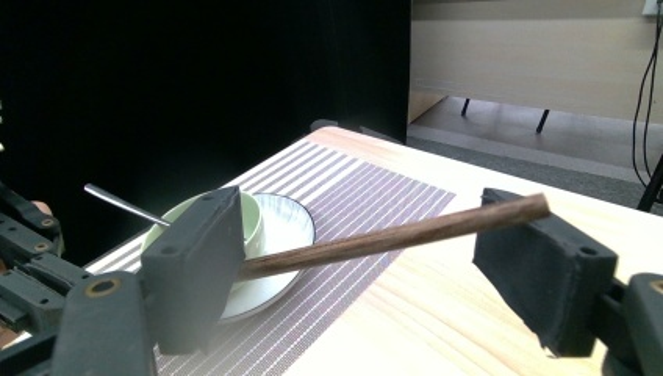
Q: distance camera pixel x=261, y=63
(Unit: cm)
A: 144.7 cm.
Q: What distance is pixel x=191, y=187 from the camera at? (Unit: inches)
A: 54.1 in.
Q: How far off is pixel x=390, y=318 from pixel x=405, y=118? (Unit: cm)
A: 125.7 cm.
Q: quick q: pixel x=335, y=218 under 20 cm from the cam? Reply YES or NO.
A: NO.
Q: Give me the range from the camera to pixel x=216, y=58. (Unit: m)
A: 1.288 m.
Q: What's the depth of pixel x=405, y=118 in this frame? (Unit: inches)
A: 57.2 in.
